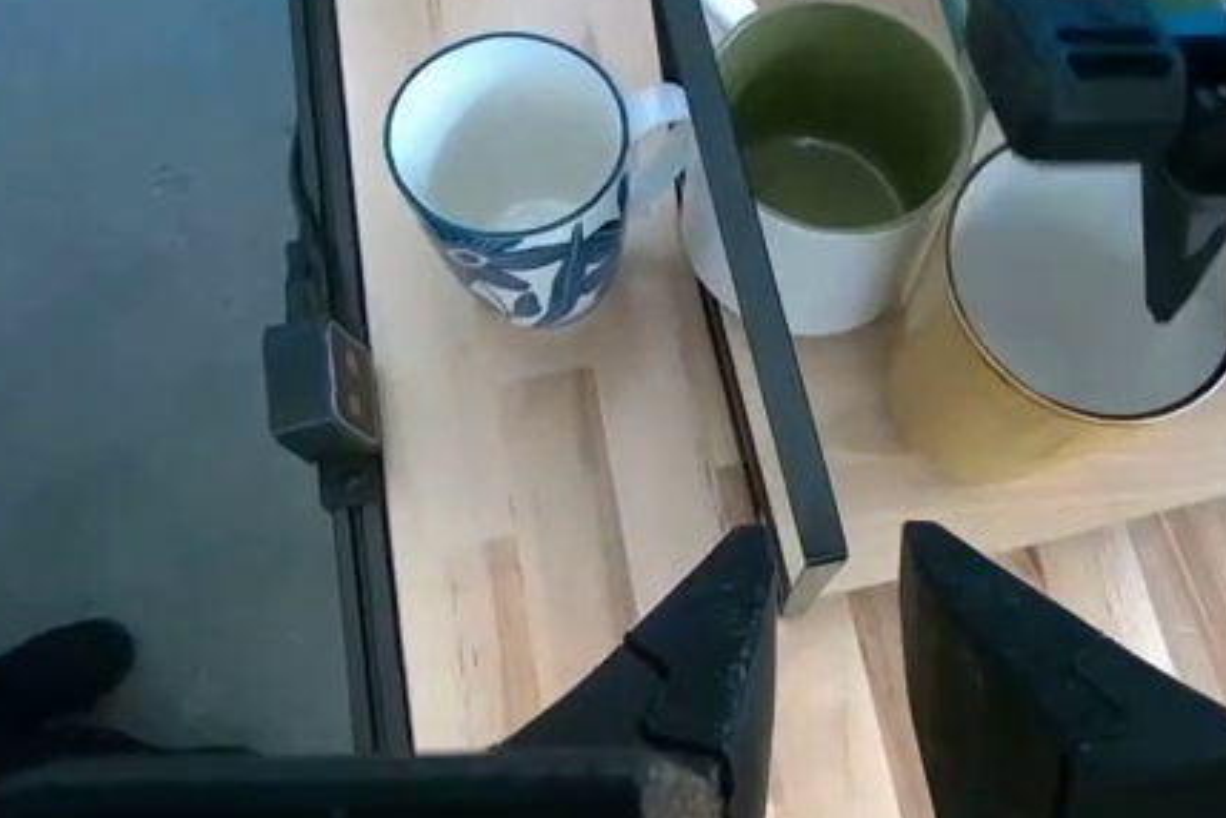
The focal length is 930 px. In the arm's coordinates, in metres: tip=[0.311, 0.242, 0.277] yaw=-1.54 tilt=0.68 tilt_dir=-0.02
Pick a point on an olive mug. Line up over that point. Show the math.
Olive mug: at (830, 153)
Going straight down, the gripper lands at: (756, 677)
Offset right in the picture ≈ 0.028 m
Offset up in the picture ≈ 0.209 m
Picture right, in the arm's axes = (cos(yaw), sin(yaw)) = (cos(-1.54), sin(-1.54)) = (0.031, -1.000)
Picture up, in the arm's axes = (-sin(yaw), cos(yaw)) = (1.000, 0.031)
Move = offset right × picture right + offset up × picture up = 0.028 × (0.031, -1.000) + 0.209 × (1.000, 0.031) = (0.210, -0.022) m
Target = tip + move = (0.311, 0.242) + (0.210, -0.022) = (0.521, 0.220) m
Distance to move = √(0.210² + (-0.022)²) = 0.211 m
Lined up before the move (within 0.02 m)? 0.211 ≥ 0.02, so no
